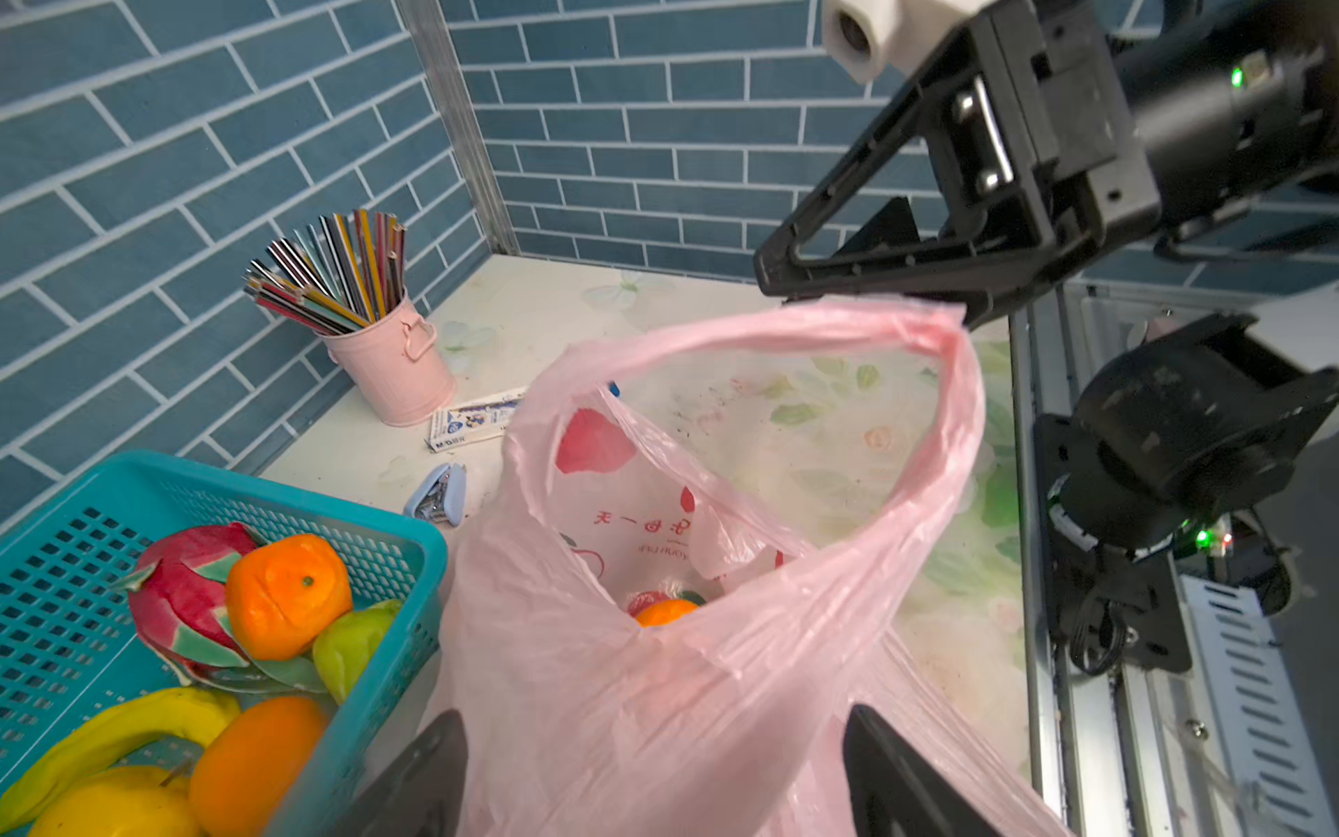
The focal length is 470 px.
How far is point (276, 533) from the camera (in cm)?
36.5
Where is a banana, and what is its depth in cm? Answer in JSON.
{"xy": [188, 713], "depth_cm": 32.4}
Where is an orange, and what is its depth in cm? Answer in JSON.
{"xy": [286, 594], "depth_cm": 30.9}
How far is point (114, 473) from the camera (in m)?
0.381
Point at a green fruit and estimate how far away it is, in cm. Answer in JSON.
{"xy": [346, 643], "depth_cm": 30.0}
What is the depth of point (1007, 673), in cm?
31.0
